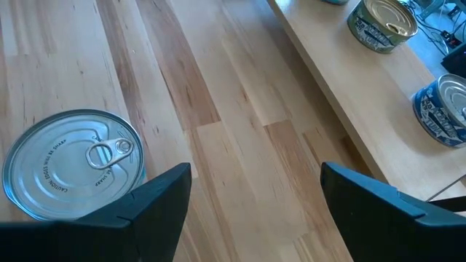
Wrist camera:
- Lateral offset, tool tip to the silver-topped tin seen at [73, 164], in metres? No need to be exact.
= 0.13 left
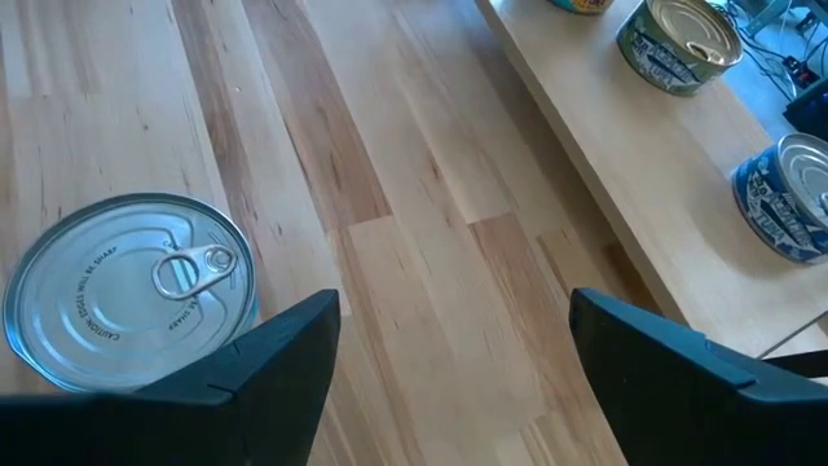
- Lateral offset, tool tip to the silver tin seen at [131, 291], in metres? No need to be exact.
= 0.13 left
